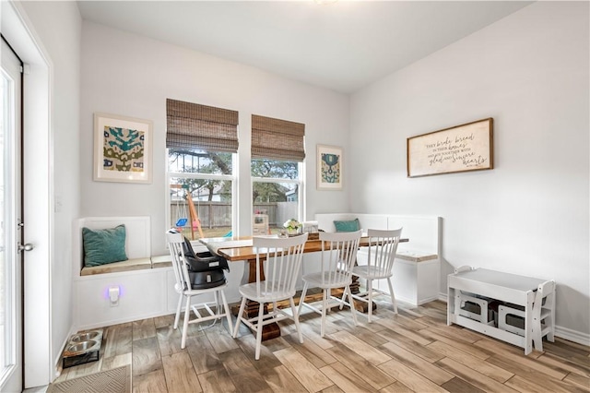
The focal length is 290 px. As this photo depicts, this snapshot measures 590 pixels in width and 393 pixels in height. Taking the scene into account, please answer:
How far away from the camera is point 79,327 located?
2549 millimetres

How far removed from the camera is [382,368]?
1985mm

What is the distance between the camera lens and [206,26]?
297 centimetres

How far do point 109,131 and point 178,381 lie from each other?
8.10 feet

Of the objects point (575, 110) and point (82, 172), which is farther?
point (82, 172)

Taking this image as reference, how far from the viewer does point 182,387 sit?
1.77 meters

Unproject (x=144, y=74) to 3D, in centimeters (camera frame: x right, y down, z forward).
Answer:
(-165, -134, 320)

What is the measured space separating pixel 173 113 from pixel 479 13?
10.9 ft

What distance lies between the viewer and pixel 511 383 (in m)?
1.82

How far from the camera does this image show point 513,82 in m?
2.80

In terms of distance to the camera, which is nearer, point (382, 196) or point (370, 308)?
point (370, 308)

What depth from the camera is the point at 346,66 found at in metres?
3.86

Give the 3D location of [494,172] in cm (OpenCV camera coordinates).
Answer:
(202, -24, 295)

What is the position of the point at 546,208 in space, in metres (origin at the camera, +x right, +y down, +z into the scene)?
(2.22, 0.11, 2.58)

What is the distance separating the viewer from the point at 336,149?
4.67 meters

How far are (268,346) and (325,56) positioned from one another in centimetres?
323

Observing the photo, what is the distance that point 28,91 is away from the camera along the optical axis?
1768 millimetres

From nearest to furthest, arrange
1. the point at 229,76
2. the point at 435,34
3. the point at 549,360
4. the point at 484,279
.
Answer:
the point at 549,360 < the point at 484,279 < the point at 435,34 < the point at 229,76

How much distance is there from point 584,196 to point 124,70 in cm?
443

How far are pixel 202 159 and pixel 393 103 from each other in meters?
2.68

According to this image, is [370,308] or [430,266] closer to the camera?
[370,308]

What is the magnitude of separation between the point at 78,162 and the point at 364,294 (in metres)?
3.14

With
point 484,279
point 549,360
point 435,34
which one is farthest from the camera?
point 435,34
